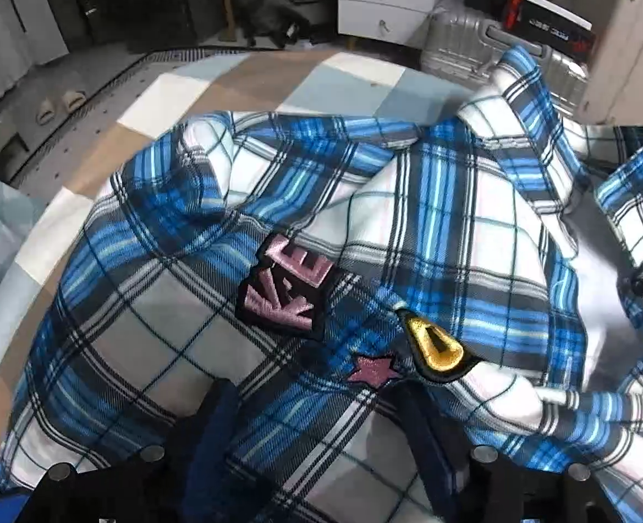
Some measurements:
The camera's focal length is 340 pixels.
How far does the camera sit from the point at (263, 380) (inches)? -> 4.3 inches.
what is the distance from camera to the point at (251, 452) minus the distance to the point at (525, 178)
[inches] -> -2.4 inches.
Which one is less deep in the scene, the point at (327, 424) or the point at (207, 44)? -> The point at (327, 424).
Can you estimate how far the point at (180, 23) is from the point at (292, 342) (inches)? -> 67.6 inches.
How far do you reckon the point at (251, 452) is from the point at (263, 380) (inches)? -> 1.0 inches.
